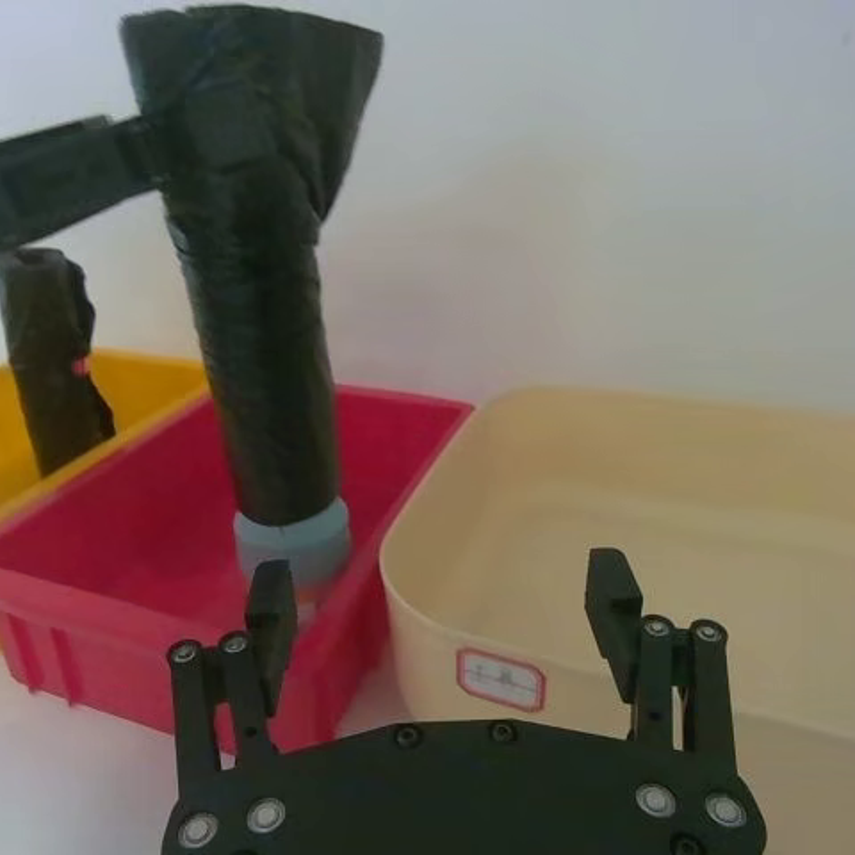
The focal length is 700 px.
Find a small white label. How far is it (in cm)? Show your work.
Position in the image: (494, 677)
Opposite edges: (457, 667), (543, 692)
Size in pixels = sqrt((543 - 457)^2 + (692 - 667)^2) = 90 px
Physical size ≈ 3.1 cm
Depth = focal length * physical size / size in pixels = 700 * 3.1 / 90 = 24.1 cm
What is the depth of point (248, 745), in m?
0.13
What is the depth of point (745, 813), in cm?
10.0
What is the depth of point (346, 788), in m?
0.11
